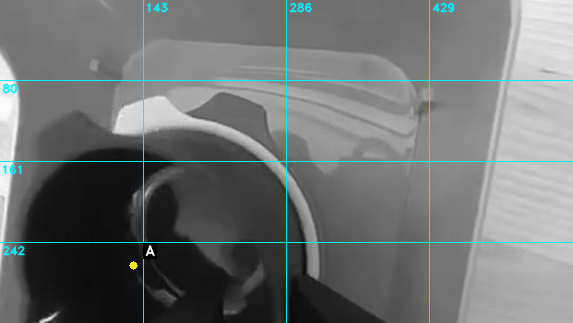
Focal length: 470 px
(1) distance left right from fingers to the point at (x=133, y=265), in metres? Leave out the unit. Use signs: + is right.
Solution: -0.035
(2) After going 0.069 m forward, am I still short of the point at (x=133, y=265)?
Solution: no
